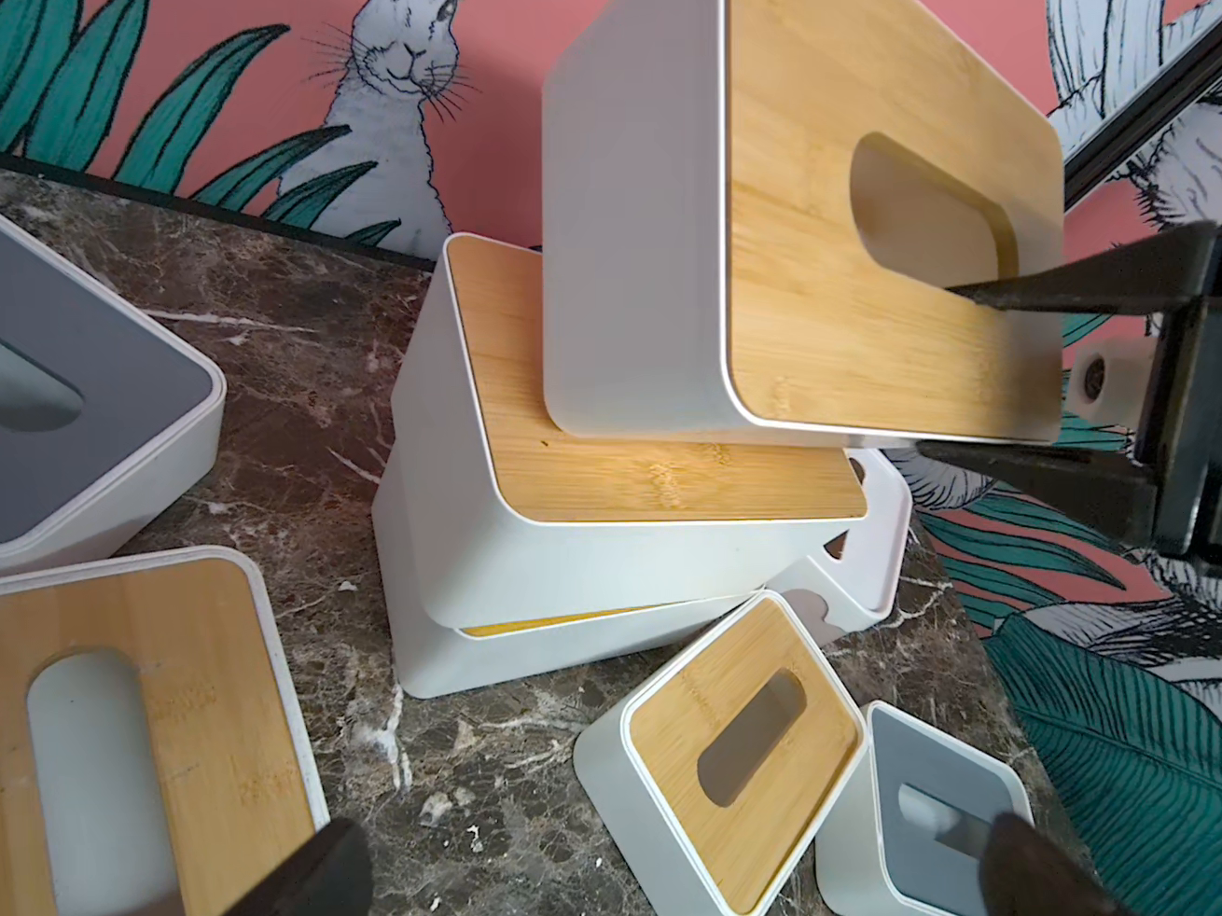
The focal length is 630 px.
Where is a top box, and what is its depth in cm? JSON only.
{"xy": [799, 169], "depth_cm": 15.5}
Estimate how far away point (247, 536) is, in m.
0.334
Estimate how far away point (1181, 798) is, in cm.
61.5
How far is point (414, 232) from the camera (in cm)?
52.2
